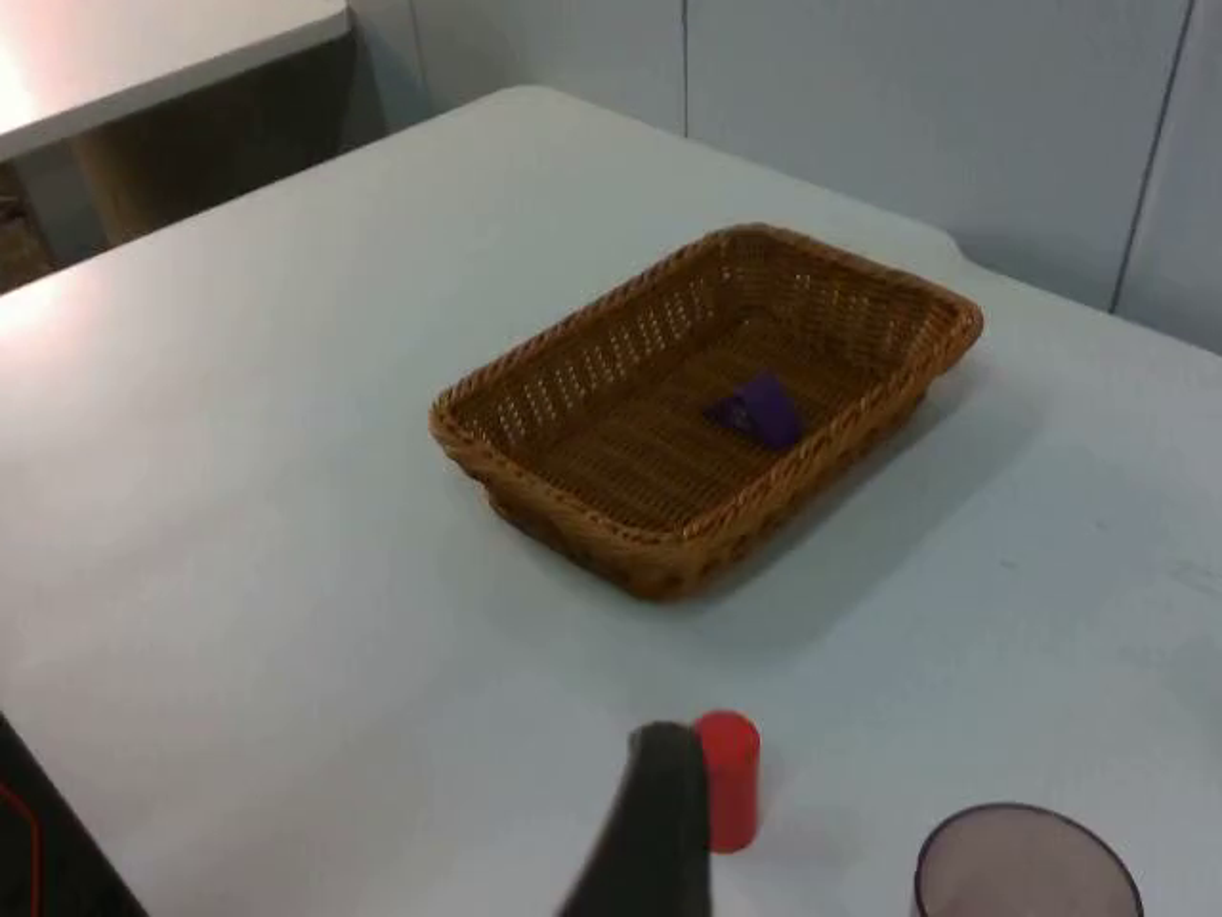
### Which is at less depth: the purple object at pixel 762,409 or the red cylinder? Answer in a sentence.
It's the red cylinder.

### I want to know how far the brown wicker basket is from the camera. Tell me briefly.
Roughly 28.0 inches.

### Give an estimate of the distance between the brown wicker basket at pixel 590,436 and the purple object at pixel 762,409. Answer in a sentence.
They're about 4.2 inches apart.

